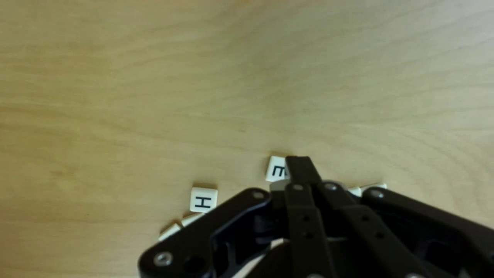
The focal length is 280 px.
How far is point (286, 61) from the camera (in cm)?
17.5
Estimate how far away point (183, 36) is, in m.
0.167
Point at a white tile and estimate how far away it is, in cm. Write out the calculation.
Location: (203, 195)
Opposite edges: (190, 199), (216, 201)
Apparent size = √((216 − 190)² + (201 − 199)²) = 26 px
True size ≈ 1.9 cm
Depth = focal length × true size / apparent size = 280 × 1.9 / 26 = 20.5 cm
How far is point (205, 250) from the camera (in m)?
0.090
